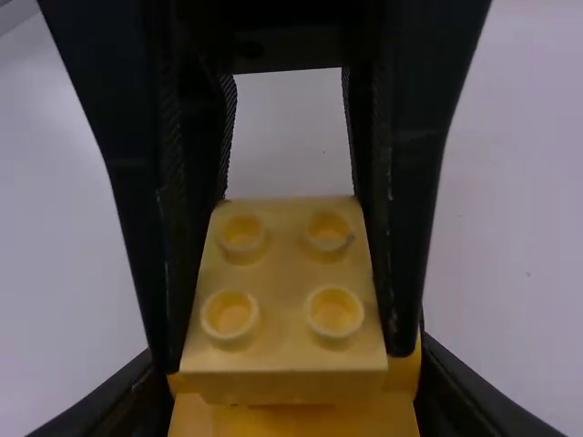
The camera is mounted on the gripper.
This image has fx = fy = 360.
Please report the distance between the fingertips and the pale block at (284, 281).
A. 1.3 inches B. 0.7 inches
A
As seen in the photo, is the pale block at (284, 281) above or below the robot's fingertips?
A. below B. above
B
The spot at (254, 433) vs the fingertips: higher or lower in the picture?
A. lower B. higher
A
